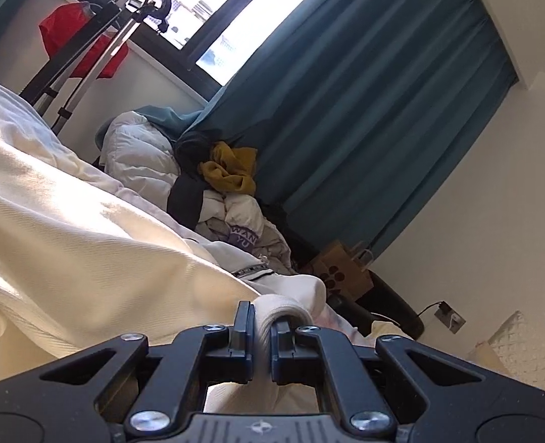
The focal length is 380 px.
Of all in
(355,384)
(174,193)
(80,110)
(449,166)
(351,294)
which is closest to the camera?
(355,384)

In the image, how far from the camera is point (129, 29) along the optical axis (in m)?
1.098

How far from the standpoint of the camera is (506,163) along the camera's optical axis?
191.5 cm

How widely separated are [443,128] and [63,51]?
6.662ft

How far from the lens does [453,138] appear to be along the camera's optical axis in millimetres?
2096

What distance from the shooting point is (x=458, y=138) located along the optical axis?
2.130m

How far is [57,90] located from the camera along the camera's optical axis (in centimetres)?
119.1

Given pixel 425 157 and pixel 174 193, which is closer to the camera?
pixel 174 193

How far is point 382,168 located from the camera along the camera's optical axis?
2021 millimetres

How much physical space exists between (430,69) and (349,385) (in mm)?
2212

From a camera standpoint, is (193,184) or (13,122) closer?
(13,122)

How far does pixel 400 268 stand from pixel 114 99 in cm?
175.2

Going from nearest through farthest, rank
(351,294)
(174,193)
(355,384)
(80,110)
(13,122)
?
(355,384) → (13,122) → (174,193) → (80,110) → (351,294)

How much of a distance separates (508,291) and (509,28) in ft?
5.361

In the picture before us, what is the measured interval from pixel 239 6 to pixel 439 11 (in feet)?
3.698

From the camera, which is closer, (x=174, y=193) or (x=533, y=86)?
(x=174, y=193)

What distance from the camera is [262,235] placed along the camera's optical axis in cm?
132.9

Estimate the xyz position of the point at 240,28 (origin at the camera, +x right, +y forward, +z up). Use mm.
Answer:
(-148, 1642, 934)

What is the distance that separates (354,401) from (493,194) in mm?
2229

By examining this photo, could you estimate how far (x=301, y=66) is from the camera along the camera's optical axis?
1.569m

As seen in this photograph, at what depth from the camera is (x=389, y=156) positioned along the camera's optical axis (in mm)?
2019

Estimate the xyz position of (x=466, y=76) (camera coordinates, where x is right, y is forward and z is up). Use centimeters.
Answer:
(117.6, 193.1, 87.5)

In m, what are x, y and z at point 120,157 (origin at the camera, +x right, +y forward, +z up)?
(-0.450, 1.046, 0.192)
